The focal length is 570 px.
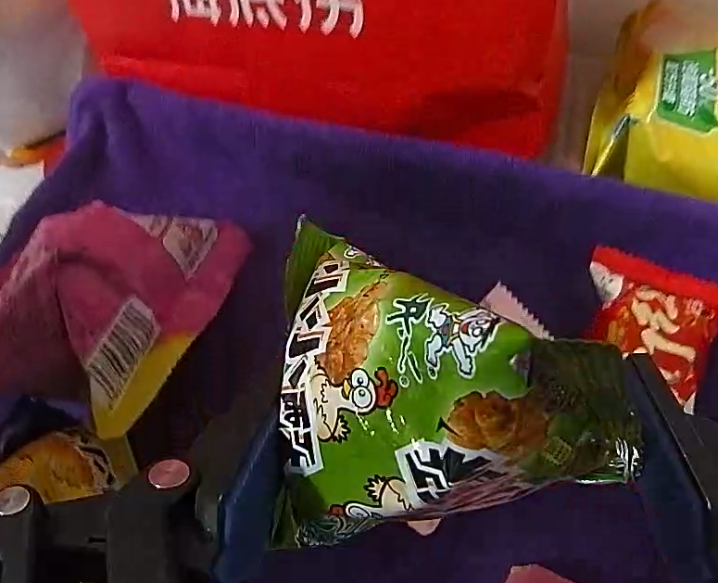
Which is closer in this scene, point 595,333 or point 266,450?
point 266,450

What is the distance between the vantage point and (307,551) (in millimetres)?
170

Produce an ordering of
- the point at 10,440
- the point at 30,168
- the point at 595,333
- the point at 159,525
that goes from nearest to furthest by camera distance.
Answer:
1. the point at 159,525
2. the point at 10,440
3. the point at 595,333
4. the point at 30,168

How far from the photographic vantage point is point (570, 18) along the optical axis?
0.262 meters

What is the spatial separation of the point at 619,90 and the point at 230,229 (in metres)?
0.170

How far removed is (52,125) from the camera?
0.300m

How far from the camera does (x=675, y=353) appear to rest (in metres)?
0.161

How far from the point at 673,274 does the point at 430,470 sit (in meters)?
0.146

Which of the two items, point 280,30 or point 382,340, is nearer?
point 382,340

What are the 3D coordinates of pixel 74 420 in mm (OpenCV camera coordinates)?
(-92, 43, 164)

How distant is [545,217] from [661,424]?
125 millimetres

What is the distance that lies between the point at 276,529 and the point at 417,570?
84mm

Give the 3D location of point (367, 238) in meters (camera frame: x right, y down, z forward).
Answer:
(0.003, -0.020, 0.222)

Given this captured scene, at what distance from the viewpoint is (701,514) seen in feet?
0.212

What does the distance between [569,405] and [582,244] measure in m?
0.126

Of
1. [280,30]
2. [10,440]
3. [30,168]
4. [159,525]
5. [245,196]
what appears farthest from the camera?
[30,168]

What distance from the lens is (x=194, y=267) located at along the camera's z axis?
0.205 metres

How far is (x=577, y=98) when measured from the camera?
0.809ft

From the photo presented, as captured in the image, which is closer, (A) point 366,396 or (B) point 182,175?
(A) point 366,396

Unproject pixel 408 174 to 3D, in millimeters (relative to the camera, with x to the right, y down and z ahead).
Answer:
(18, -44, 211)

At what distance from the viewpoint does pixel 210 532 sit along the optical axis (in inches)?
2.94

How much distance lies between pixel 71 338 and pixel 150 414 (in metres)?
0.048

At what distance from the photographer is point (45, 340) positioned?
0.166 metres
